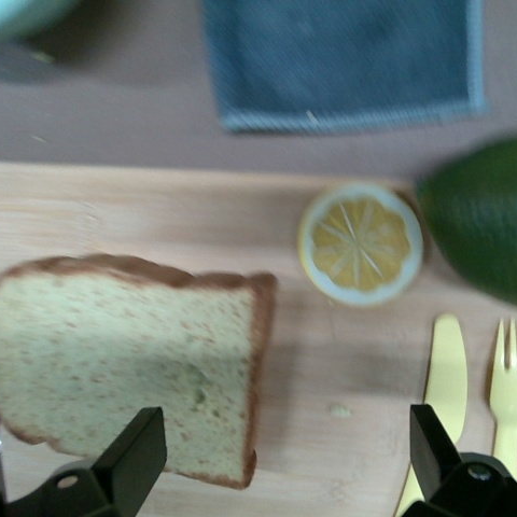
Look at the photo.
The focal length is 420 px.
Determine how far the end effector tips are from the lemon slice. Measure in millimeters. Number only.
82

